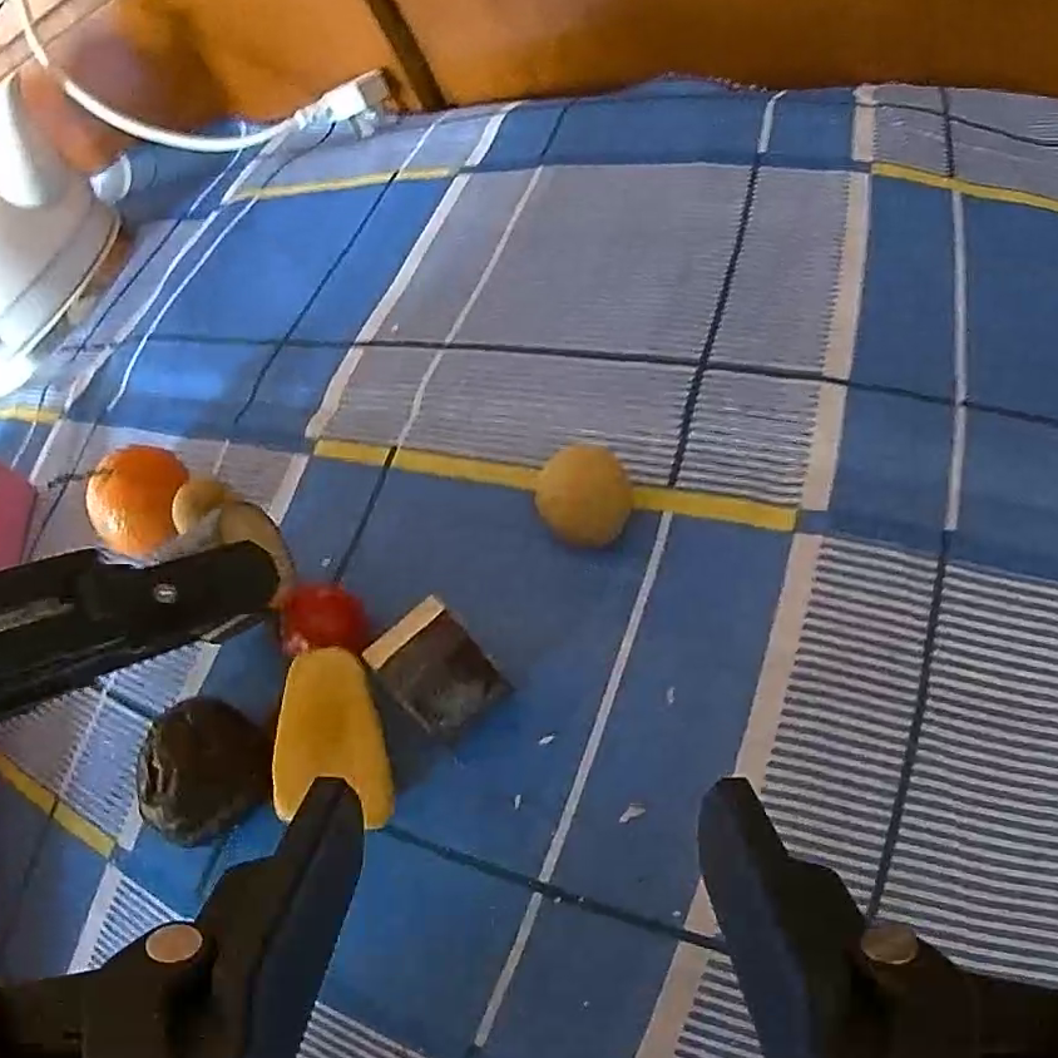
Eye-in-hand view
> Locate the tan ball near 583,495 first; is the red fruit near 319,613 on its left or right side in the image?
left
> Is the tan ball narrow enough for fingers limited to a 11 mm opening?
Nope.
